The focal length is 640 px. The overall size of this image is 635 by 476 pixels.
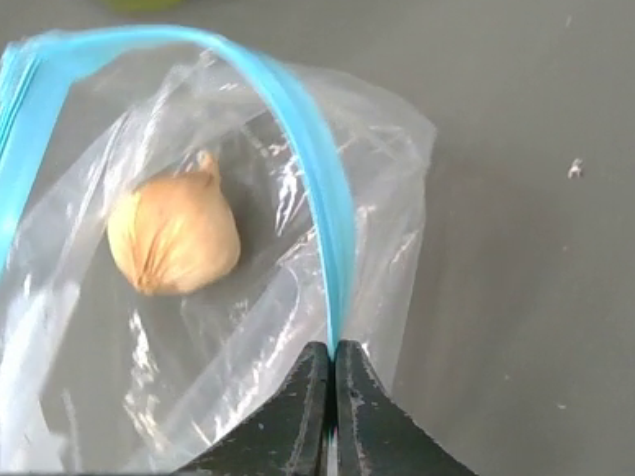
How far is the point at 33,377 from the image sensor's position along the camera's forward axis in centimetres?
29.0

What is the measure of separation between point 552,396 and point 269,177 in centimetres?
13.5

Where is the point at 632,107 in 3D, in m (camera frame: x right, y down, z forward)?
(0.107, -0.045, 0.215)

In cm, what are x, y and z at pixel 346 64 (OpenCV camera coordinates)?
(1.2, -7.2, 27.0)

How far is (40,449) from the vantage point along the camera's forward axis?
10.99 inches

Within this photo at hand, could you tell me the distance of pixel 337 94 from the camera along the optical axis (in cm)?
26.3

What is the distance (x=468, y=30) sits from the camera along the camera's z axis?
0.251 meters

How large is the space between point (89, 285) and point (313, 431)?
22.1 centimetres

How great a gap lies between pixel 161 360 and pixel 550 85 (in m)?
0.184

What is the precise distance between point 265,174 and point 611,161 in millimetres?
129

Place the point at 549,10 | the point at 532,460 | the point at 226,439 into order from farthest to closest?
the point at 549,10
the point at 532,460
the point at 226,439

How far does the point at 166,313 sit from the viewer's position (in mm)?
268

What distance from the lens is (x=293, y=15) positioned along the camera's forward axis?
0.952 feet

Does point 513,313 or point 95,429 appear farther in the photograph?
point 95,429

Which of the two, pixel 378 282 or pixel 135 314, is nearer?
pixel 378 282

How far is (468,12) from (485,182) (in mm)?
73

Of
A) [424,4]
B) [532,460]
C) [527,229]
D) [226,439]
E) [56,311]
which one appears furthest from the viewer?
[56,311]

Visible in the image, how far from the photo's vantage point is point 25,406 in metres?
0.288

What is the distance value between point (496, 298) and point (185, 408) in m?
0.126

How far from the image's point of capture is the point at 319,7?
0.936 feet

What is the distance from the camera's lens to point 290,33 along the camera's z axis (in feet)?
0.944

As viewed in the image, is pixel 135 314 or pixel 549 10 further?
pixel 135 314

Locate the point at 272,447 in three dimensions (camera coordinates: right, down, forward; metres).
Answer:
(-0.006, 0.029, 0.087)
